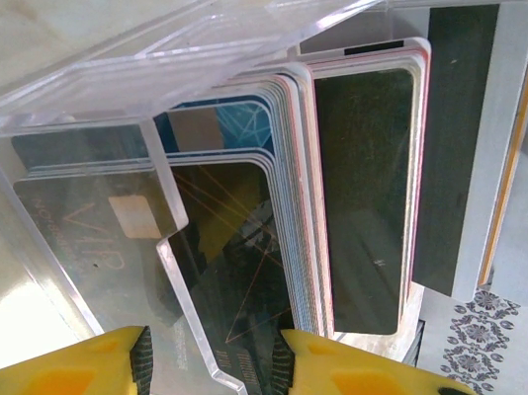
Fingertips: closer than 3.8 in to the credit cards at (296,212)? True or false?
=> True.
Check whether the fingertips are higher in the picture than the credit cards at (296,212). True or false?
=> False.
